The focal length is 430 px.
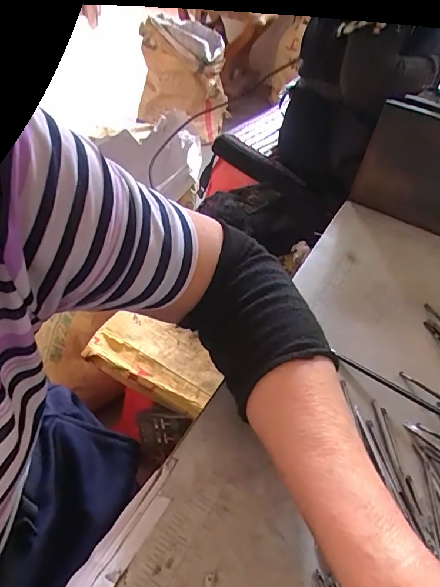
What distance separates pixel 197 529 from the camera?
0.821ft

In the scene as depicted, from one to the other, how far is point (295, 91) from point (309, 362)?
2.284 ft

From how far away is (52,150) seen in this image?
0.699 ft

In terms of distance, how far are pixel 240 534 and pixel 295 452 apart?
7.9 centimetres

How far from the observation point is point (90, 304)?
26.6cm

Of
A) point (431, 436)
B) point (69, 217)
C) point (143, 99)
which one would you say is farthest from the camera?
point (143, 99)

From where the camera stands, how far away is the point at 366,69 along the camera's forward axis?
1.751 feet

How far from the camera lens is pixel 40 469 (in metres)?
0.357

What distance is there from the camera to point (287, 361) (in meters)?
0.236

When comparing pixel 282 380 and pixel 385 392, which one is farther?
pixel 385 392

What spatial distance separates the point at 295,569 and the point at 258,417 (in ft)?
0.282

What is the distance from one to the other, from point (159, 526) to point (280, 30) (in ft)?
5.482

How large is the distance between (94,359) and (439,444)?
406mm

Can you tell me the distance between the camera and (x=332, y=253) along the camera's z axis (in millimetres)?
438

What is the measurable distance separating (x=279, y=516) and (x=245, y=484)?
2.7cm

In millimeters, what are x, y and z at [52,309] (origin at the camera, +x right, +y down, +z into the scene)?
(-99, 10, 254)

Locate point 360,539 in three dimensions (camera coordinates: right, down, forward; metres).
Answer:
(0.057, 0.099, 0.173)

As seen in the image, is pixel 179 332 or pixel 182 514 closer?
pixel 182 514

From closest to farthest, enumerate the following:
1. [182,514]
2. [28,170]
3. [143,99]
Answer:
[28,170] → [182,514] → [143,99]

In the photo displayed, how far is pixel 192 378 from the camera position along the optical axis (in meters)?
0.559

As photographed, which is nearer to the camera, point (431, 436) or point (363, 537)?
point (363, 537)

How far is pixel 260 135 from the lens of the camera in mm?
961

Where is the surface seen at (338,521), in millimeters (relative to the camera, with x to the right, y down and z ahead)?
(50, 96, 182)
